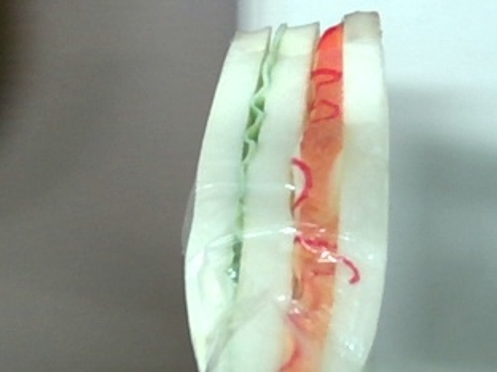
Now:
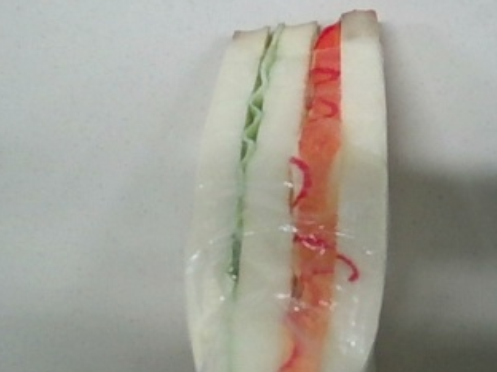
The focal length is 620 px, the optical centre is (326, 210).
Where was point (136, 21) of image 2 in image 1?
[475, 100]
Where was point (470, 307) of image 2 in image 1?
out of view
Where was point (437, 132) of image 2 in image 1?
out of view
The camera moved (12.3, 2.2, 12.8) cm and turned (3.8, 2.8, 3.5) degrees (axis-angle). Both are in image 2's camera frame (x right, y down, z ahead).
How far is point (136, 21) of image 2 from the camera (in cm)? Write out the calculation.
Match in image 1: (475, 100)
Lens distortion: small
With the camera's turn undone = (475, 100) rotated by (-3.8, -2.8, -3.5) degrees = (436, 135)
Shift in x = 436 - 136 = 300 px
Pixels from centre = 436 - 326 = 110 px
Depth = (focal length * move right - pixels from centre * move ahead) / shift = (620 * 12.3 - 110 * 12.8) / 300 = (7626 - 1408) / 300 = 6218 / 300 = 20.7 cm
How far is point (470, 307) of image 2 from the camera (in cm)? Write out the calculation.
Match in image 1: out of view, so can't triangulate
Depth ~ 21.8 cm
